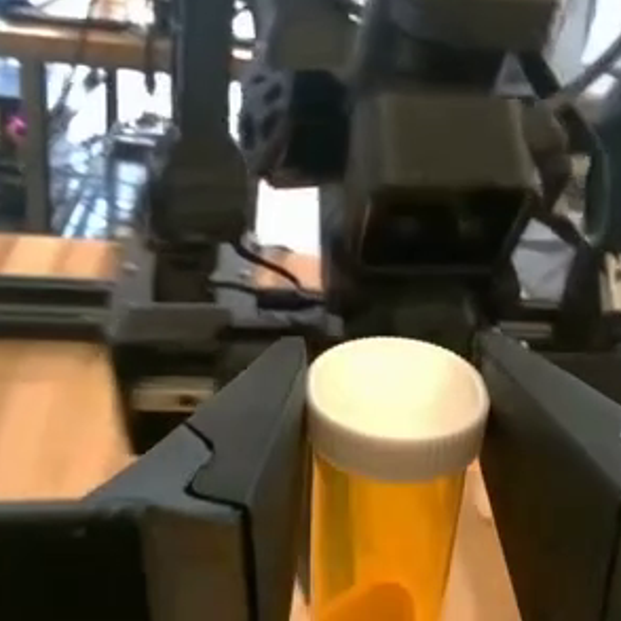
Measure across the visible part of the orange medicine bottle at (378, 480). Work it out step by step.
Real span: about 2.0 cm
Opposite edges: (311, 480), (465, 480)
Apparent span = 465 - 311 = 154 px
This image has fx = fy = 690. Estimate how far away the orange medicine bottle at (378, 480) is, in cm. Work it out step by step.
Depth = focal length * real span / apparent span = 690 * 2.0 / 154 = 9.0 cm
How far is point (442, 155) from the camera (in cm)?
19.0
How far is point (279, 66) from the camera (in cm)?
30.1
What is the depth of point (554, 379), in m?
0.087
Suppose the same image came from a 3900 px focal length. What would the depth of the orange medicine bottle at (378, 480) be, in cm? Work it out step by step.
Depth = focal length * real span / apparent span = 3900 * 2.0 / 154 = 50.6 cm
